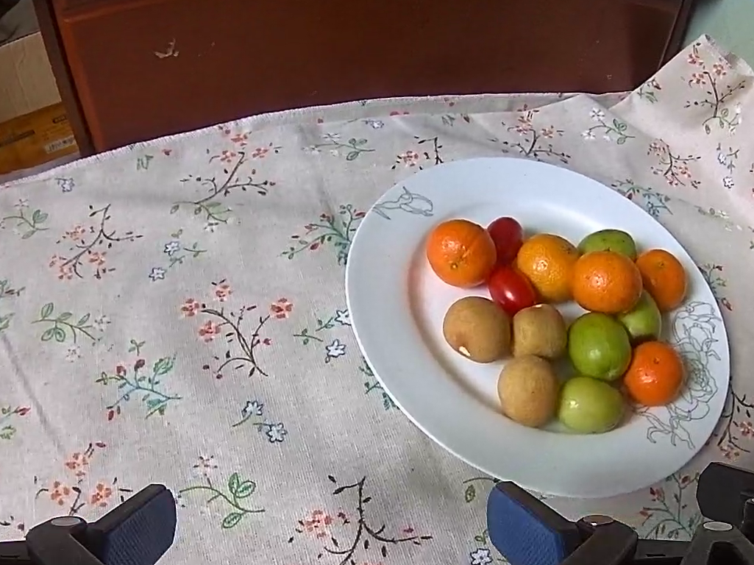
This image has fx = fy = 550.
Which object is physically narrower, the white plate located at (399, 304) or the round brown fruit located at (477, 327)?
round brown fruit

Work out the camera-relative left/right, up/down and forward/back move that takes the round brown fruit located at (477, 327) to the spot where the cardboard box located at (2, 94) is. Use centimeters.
34.0 to the left, 21.0 up, 14.0 forward

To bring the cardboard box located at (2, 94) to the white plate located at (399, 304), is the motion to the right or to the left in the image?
right

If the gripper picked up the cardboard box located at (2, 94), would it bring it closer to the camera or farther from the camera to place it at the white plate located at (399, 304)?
closer

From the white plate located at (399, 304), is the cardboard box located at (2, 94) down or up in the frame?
up

